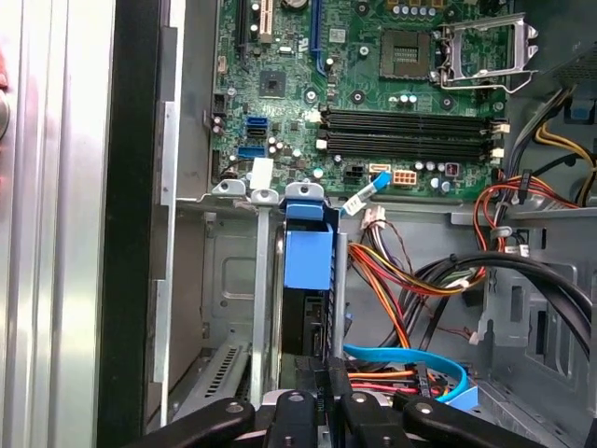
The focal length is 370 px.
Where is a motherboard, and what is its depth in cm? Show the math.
Location: (328, 91)
Endpoints: (215, 92), (504, 101)
Apparent size = sqrt((504 - 215)^2 + (101 - 92)^2) = 289 px
Actual size ≈ 24.5 cm
Distance from the camera = focal length * actual size / apparent size = 370 * 24.5 / 289 = 31.4 cm
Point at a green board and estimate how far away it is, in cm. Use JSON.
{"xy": [351, 32], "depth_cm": 30.9}
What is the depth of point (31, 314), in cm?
32.6
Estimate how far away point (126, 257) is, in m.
0.152
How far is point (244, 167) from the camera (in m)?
0.307
